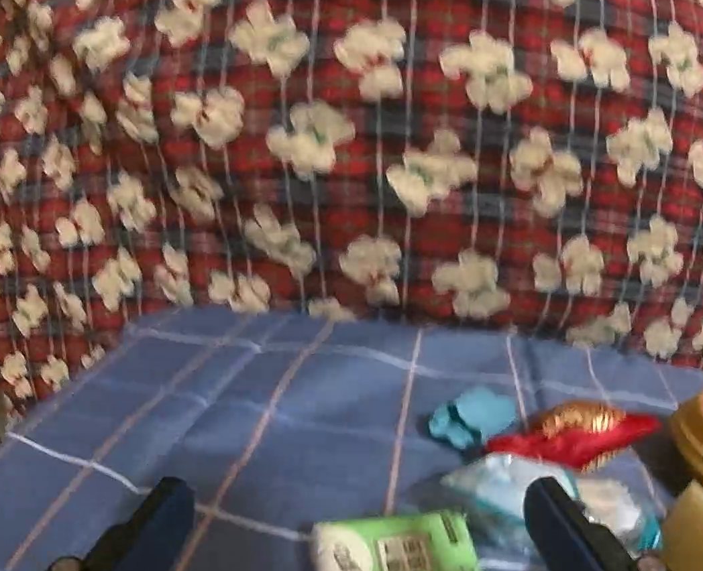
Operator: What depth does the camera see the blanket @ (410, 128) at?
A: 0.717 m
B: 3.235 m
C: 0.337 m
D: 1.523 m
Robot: C
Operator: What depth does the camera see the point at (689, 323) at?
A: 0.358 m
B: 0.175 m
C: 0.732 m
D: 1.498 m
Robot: A
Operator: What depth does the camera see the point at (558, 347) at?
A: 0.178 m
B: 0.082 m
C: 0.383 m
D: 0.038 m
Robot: C
